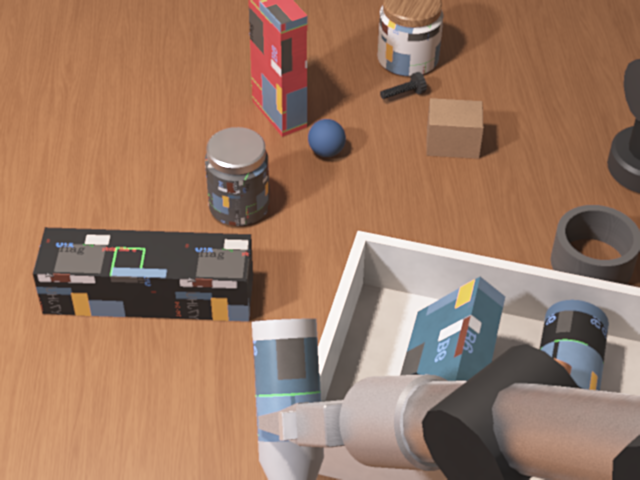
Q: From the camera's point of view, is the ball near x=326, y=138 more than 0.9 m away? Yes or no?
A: yes
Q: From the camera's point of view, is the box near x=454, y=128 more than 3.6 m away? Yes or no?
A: no
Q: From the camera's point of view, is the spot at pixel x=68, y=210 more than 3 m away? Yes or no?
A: no
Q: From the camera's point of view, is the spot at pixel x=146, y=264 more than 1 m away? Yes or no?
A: yes
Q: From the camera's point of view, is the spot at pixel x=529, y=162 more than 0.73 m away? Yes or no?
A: yes
